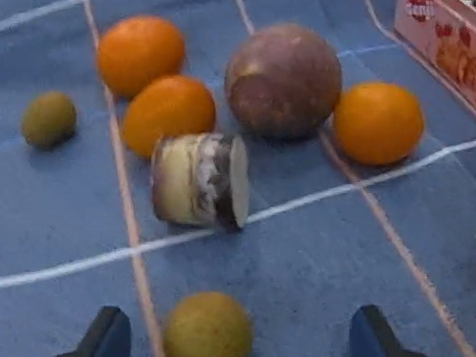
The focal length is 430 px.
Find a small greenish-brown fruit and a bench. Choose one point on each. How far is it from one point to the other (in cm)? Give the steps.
Small greenish-brown fruit: at (207, 340), depth ≈ 10.8 cm
Bench: at (460, 258), depth ≈ 13.9 cm
Difference in the image plane ≈ 9.1 cm
Depth difference = 13.9 − 10.8 = 3.1 cm
Total distance = √(difference in the image plane² + depth difference²) = √(9.1² + 3.1²) = 9.6 cm
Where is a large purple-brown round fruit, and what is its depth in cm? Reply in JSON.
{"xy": [284, 79], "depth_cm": 15.5}
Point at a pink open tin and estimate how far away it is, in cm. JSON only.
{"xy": [460, 43], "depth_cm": 19.3}
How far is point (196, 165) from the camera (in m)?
0.14
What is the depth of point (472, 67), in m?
0.19
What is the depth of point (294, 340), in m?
0.13
